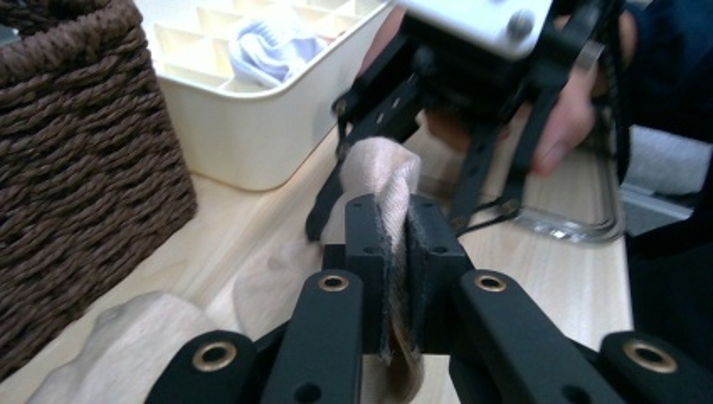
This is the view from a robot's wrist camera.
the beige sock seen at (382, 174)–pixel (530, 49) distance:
0.067 meters
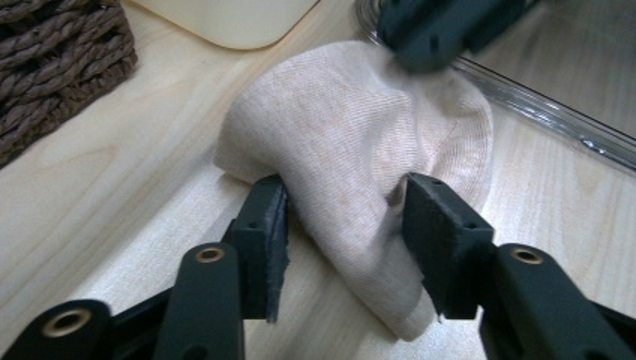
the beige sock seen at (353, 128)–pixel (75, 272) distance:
0.092 meters
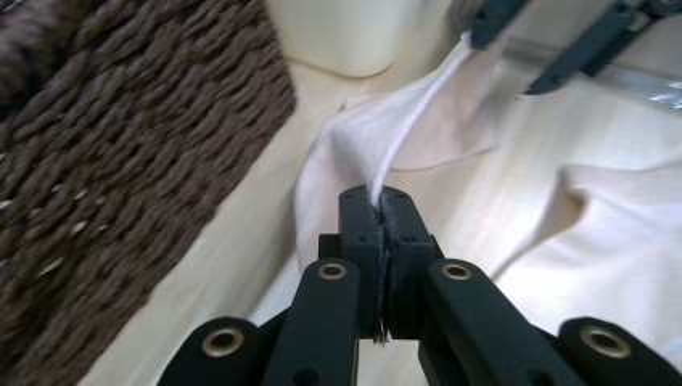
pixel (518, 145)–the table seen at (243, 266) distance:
0.156 meters
